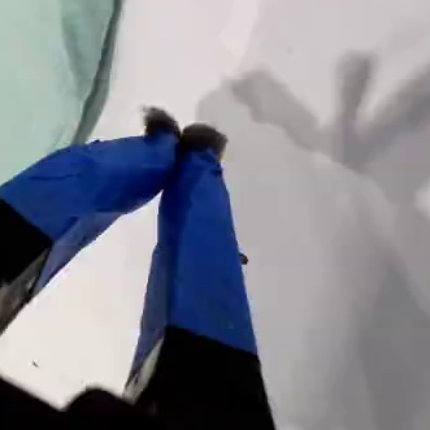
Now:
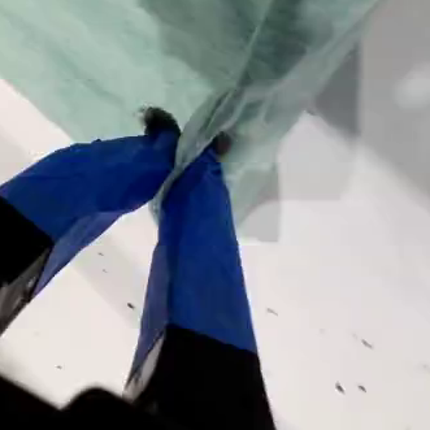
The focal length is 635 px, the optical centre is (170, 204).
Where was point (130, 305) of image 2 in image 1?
out of view
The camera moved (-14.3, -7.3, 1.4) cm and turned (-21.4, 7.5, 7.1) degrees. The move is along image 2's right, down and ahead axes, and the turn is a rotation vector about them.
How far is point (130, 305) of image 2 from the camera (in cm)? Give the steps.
Match in image 1: out of view, so can't triangulate
Estimated depth ~ 31.7 cm
